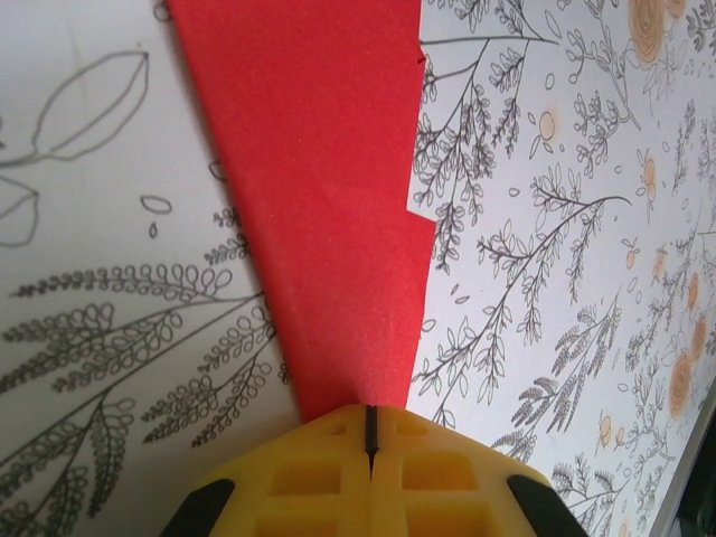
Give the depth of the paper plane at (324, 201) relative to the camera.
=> 83 millimeters
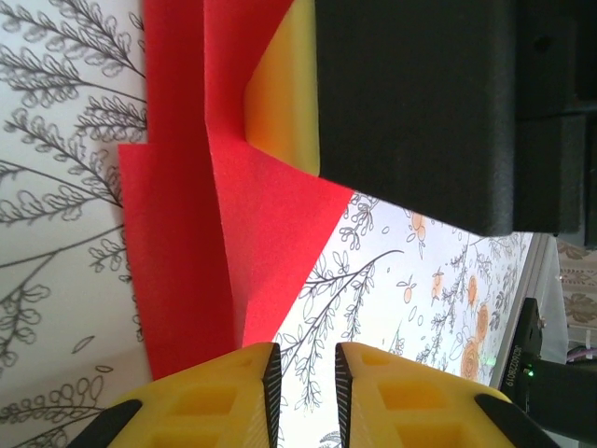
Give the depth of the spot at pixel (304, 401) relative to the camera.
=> 133 millimeters
